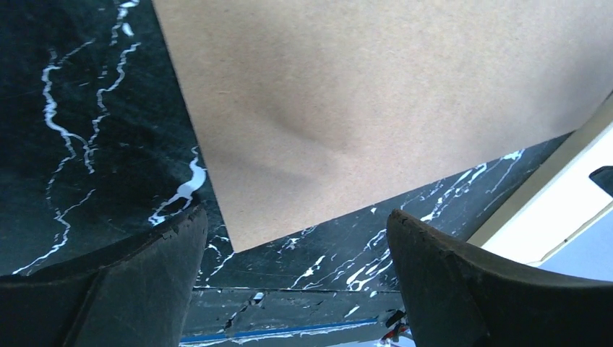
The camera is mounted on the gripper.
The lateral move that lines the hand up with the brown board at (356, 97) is 2.8 centimetres to the right.
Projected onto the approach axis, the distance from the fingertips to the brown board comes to 3.8 centimetres.
